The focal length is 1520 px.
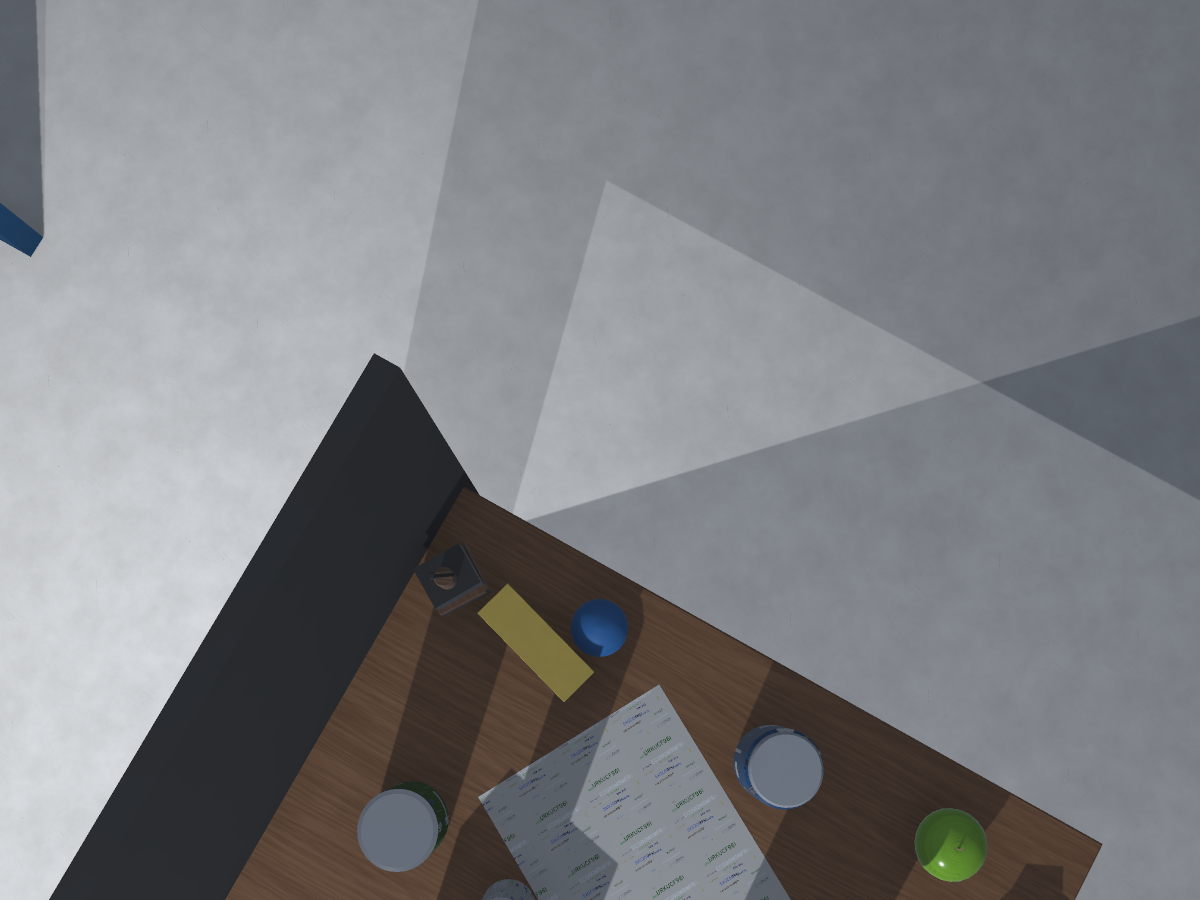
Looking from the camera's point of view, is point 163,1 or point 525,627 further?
point 163,1

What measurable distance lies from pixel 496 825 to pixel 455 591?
0.24 metres

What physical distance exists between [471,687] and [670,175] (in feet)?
3.36

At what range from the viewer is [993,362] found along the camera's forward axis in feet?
7.31

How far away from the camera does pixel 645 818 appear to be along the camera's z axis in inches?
58.67

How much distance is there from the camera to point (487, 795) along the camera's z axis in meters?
1.49

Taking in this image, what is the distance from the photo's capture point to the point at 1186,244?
7.399 ft

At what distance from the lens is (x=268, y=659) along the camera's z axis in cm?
108.3

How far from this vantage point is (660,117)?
2.28 m

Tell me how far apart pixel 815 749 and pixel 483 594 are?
360 mm

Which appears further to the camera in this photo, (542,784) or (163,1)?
(163,1)

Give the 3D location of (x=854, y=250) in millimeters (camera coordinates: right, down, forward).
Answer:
(378, -297, 2252)

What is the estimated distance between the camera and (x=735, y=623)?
7.116 feet

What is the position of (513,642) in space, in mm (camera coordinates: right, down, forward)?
(-83, 185, 1455)

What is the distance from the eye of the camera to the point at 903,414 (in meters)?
2.21

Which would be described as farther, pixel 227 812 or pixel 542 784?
pixel 542 784

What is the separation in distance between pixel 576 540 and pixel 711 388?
0.30 metres
